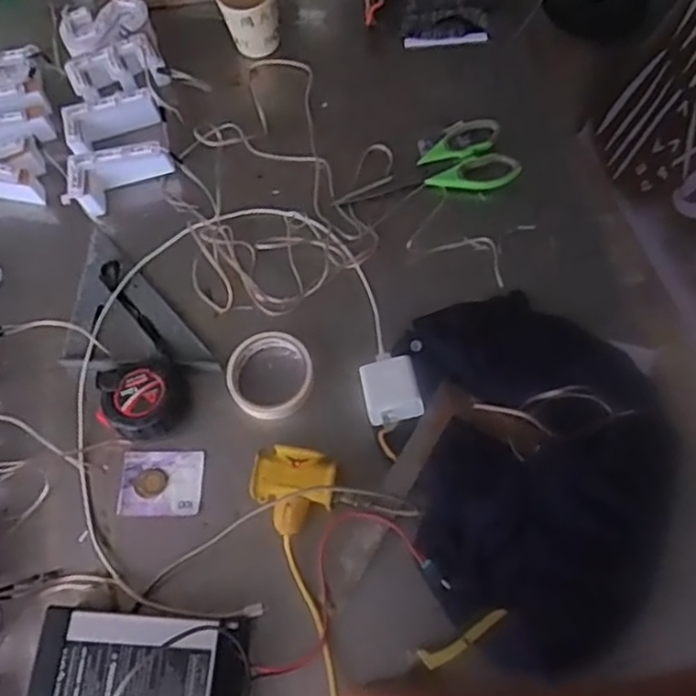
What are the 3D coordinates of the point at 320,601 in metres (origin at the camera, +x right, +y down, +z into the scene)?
(-0.025, 0.239, 0.662)

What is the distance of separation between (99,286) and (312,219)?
25.6 cm

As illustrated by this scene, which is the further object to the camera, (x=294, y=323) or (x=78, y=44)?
(x=78, y=44)

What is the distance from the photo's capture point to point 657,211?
1.59 meters

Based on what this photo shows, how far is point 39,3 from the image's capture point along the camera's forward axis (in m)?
1.05

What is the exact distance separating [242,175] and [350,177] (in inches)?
5.21

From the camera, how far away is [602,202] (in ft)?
5.65

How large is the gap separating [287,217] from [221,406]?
0.24m

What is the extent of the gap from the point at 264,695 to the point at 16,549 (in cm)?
28.9

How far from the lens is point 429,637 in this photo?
64.0 cm

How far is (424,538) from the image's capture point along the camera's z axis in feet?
2.19

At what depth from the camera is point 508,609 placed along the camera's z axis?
0.63 meters

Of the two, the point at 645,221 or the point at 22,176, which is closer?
the point at 22,176

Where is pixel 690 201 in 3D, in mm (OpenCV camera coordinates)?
(750, -319, 1504)

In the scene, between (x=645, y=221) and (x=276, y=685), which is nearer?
(x=276, y=685)

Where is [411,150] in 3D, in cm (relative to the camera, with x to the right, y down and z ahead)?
(7.9, -24.4, 86.3)

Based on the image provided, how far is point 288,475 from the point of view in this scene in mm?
678

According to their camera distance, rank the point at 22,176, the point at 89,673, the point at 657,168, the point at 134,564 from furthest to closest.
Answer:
the point at 657,168
the point at 22,176
the point at 134,564
the point at 89,673

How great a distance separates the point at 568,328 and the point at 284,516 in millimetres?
339

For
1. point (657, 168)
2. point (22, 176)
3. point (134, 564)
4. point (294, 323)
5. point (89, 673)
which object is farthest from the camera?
point (657, 168)

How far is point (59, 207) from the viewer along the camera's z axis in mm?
863

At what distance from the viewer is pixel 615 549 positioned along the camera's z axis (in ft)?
2.04

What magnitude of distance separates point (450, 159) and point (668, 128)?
3.151 ft
